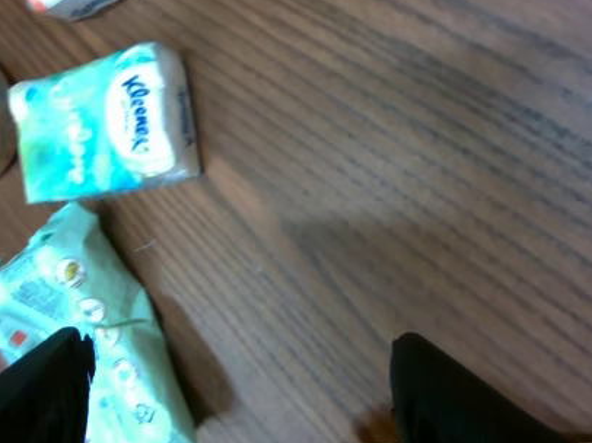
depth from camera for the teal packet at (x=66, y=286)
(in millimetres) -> About 192 mm from the camera.
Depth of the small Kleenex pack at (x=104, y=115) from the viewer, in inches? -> The small Kleenex pack at (x=104, y=115) sits about 7.2 in away.
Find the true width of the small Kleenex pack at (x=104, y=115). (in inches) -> Close to 2.0 in.
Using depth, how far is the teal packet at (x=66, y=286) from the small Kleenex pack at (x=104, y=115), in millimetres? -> The distance is about 71 mm.
